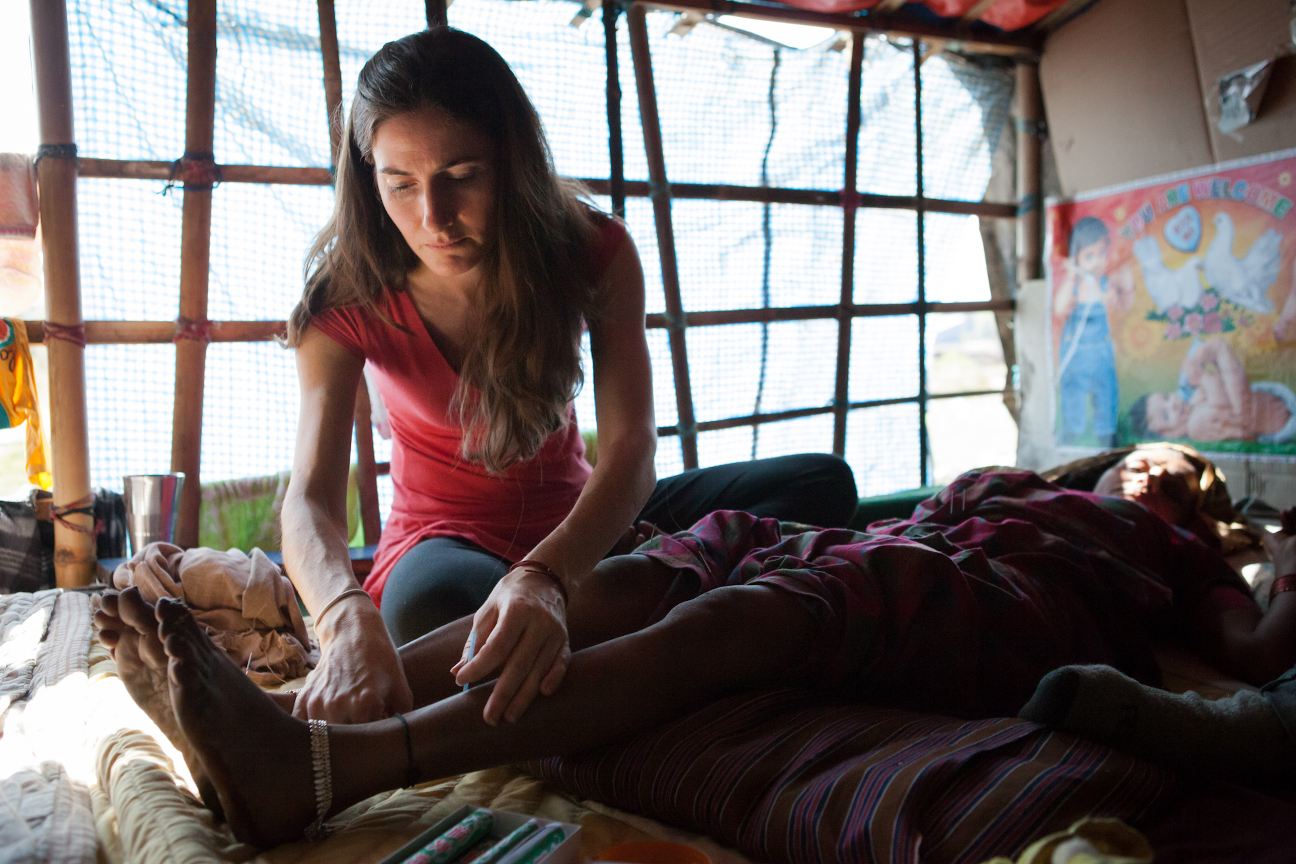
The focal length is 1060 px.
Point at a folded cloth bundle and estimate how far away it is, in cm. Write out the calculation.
Pixel: (229, 605)
Endpoints: (142, 551), (318, 659)
Size in pixels = sqrt((318 - 142)^2 + (659 - 551)^2) = 206 px
True size ≈ 26.9 cm
Depth = focal length * true size / size in pixels = 1060 * 26.9 / 206 = 138.4 cm
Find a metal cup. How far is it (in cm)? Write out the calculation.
Pixel: (152, 507)
Endpoints: (133, 553), (160, 474)
Size in pixels = sqrt((160 - 133)^2 + (553 - 474)^2) = 83 px
True size ≈ 12.6 cm
Depth = focal length * true size / size in pixels = 1060 * 12.6 / 83 = 160.9 cm
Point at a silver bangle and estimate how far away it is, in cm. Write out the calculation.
Pixel: (320, 779)
Endpoints: (319, 840), (320, 720)
Size in pixels = sqrt((320 - 319)^2 + (840 - 720)^2) = 120 px
True size ≈ 9.3 cm
Depth = focal length * true size / size in pixels = 1060 * 9.3 / 120 = 82.2 cm
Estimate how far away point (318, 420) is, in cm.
116.8
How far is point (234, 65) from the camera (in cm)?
181.1
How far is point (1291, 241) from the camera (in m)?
2.158
